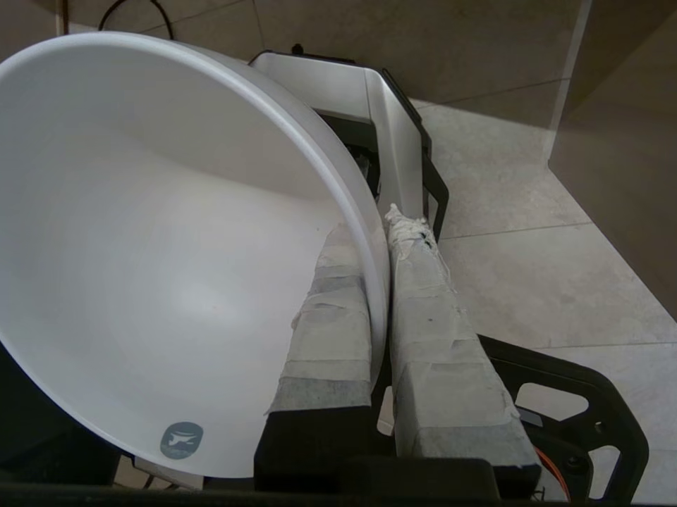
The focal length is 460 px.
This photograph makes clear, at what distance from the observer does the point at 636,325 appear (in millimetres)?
1142

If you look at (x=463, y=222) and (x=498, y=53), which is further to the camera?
(x=463, y=222)

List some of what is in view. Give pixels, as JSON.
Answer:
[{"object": "small grey sticker", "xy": [182, 440]}, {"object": "white bowl", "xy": [131, 267]}]

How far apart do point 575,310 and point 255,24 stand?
108.8cm

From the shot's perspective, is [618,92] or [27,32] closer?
[618,92]

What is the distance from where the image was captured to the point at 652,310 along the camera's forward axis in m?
1.115

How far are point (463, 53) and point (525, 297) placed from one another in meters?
0.627

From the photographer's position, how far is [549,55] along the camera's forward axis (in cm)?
98.7

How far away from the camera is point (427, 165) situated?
0.923 metres

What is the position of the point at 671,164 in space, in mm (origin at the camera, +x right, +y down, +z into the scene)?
(322, -86, 437)

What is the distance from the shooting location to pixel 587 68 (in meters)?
0.846

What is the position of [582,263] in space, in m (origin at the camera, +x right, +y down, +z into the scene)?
(0.603, 0.024, 1.122)

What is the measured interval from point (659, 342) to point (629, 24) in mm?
838

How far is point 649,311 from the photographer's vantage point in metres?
1.118

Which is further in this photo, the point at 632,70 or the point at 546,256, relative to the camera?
the point at 546,256

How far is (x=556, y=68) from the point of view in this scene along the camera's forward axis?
3.253 feet

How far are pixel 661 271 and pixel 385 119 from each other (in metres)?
0.585

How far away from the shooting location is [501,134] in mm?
1068
